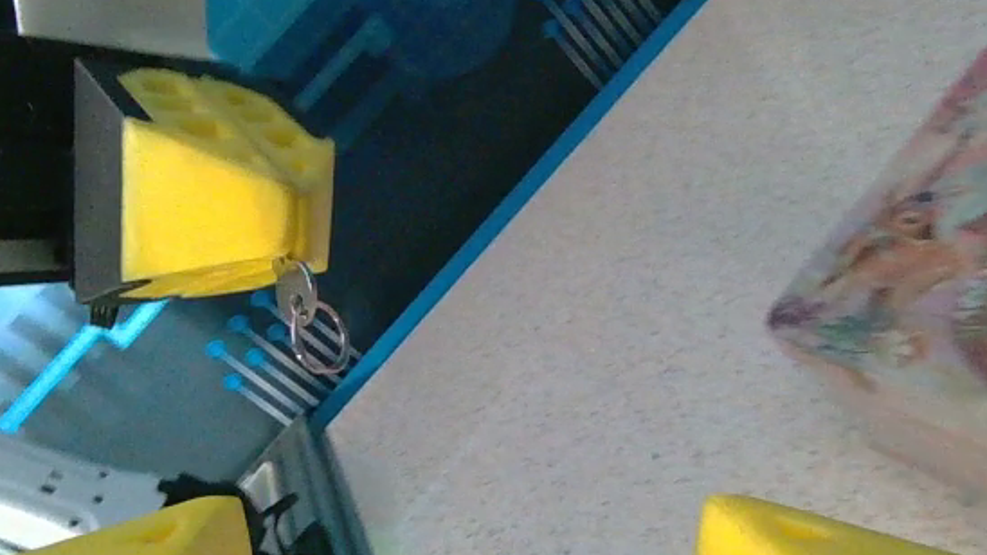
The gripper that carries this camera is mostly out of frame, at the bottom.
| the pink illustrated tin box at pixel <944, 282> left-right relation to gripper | right |
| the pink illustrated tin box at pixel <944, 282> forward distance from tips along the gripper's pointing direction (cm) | 15.3 |
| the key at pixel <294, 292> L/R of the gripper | left |
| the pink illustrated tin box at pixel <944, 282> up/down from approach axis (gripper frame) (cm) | down 4.2 |
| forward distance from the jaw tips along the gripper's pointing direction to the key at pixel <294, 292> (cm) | 6.7 |
